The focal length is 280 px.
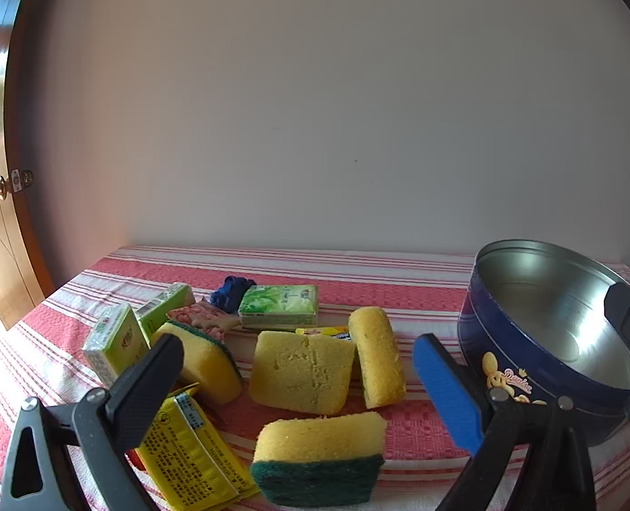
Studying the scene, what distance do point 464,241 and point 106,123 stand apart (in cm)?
67.5

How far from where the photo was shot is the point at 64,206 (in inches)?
18.53

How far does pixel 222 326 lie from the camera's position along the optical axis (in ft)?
0.685

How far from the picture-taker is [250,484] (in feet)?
0.348

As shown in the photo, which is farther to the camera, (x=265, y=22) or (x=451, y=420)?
(x=265, y=22)

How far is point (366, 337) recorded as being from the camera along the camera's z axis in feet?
0.516

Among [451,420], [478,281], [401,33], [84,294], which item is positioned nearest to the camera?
[451,420]

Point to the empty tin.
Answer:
(531,355)

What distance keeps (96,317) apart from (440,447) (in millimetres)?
377

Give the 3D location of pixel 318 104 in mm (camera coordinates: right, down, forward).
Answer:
(8, -204, 334)

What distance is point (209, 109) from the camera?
0.355m

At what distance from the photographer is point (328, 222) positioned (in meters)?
0.409

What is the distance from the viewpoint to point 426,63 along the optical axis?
281mm

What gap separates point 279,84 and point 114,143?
342 millimetres

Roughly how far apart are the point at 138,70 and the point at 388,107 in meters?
0.426

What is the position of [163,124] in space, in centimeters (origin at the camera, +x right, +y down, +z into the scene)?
(-24.7, -22.0, 37.2)

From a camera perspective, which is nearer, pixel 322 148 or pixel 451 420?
pixel 451 420

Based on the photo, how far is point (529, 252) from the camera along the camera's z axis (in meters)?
0.268
